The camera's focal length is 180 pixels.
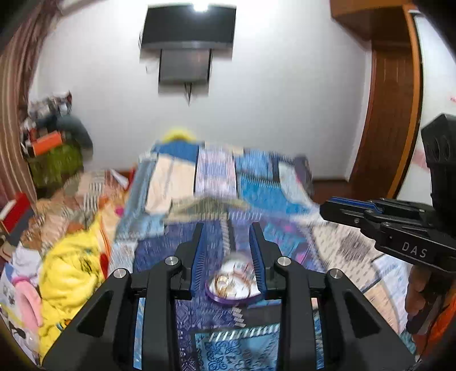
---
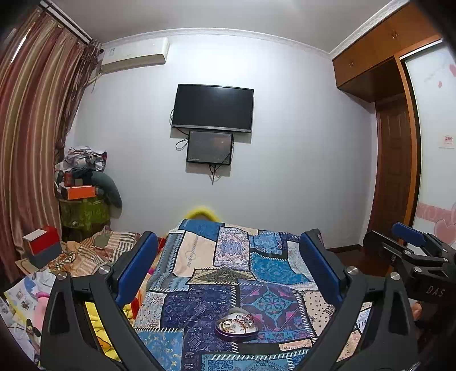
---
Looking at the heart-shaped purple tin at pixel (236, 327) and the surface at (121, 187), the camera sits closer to the heart-shaped purple tin at pixel (236, 327).
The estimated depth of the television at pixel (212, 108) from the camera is 147.6 centimetres.
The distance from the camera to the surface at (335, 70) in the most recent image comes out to 153.9 centimetres.
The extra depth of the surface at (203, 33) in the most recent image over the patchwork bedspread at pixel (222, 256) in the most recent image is 67.1 centimetres.
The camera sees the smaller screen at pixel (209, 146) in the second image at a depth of 150.7 centimetres.
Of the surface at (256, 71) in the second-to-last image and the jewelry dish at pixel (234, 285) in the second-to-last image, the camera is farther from the surface at (256, 71) in the second-to-last image.
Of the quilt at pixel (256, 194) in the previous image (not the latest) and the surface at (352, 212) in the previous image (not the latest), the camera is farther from the quilt at pixel (256, 194) in the previous image (not the latest).
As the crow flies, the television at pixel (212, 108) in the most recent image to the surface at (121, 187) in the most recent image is 119.2 centimetres.
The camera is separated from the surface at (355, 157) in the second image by 168.7 centimetres.
